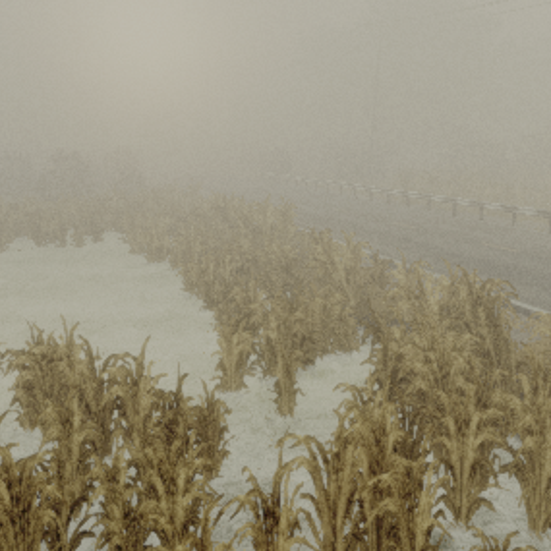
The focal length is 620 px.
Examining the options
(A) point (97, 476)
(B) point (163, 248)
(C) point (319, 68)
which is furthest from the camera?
(C) point (319, 68)

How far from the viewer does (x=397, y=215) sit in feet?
93.3

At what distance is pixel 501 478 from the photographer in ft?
27.9

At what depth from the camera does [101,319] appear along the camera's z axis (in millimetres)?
17804

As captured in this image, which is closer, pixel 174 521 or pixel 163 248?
pixel 174 521

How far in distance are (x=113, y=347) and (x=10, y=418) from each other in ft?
14.9

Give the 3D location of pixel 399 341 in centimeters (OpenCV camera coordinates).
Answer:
(200, 104, 1019)

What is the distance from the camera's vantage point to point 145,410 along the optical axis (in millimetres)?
8579

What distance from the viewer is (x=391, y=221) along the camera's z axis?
26672 mm

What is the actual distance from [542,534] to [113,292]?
16.3 metres

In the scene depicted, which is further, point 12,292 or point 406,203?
point 406,203

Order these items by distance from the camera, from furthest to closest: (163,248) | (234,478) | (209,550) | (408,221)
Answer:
(408,221)
(163,248)
(234,478)
(209,550)

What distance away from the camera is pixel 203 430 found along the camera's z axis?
8.30 meters

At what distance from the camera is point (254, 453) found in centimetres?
946

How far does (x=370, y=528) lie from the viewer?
622 centimetres

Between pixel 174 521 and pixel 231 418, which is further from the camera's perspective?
pixel 231 418
